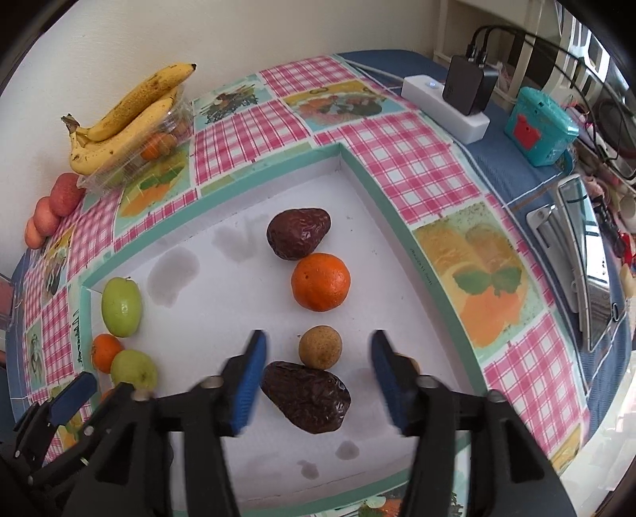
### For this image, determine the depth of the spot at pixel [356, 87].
25.6 centimetres.

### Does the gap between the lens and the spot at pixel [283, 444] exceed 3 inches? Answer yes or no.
Yes.

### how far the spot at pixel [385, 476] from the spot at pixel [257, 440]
About 9.1 centimetres, straight-line.

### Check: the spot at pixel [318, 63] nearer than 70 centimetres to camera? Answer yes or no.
Yes.

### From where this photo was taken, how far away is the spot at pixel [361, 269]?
Estimated at 16.7 centimetres.

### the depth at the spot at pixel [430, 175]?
Looks like 19.3 centimetres.

